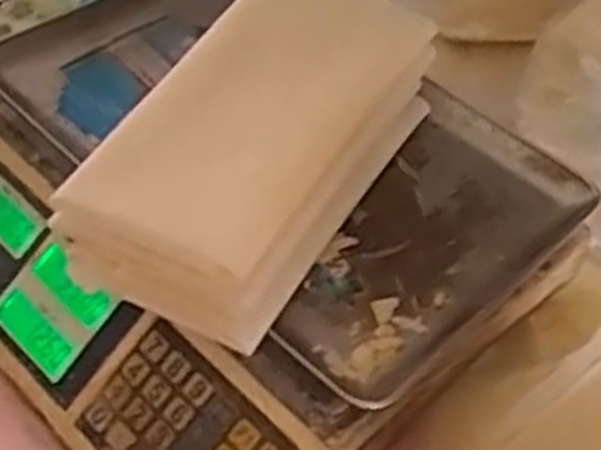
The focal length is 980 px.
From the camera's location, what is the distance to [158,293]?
48.7cm

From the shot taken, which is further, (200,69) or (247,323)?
(200,69)

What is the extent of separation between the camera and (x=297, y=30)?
1.927 ft

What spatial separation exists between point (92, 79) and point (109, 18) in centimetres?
5.0

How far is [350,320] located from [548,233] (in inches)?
5.47

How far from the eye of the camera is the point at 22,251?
22.84 inches

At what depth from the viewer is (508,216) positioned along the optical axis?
593mm

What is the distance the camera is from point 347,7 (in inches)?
24.09

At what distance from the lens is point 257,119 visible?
0.53 metres

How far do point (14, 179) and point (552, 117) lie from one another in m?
0.39

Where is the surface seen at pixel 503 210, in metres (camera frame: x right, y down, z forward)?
(0.122, -0.009, 0.596)

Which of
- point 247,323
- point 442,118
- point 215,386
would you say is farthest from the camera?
point 442,118

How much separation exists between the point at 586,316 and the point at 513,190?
11.3 cm

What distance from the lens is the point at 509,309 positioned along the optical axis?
23.24 inches

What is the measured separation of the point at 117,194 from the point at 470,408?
0.25 meters

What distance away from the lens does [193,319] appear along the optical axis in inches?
18.95

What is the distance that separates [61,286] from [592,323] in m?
0.34

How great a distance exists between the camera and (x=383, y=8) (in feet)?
2.02

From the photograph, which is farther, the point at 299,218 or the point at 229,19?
the point at 229,19

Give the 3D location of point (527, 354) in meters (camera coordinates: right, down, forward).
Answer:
(0.143, 0.081, 0.635)

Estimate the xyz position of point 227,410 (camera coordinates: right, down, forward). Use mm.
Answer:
(-39, 96, 516)

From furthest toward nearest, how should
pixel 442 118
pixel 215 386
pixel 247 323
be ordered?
1. pixel 442 118
2. pixel 215 386
3. pixel 247 323

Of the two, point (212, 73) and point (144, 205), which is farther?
point (212, 73)
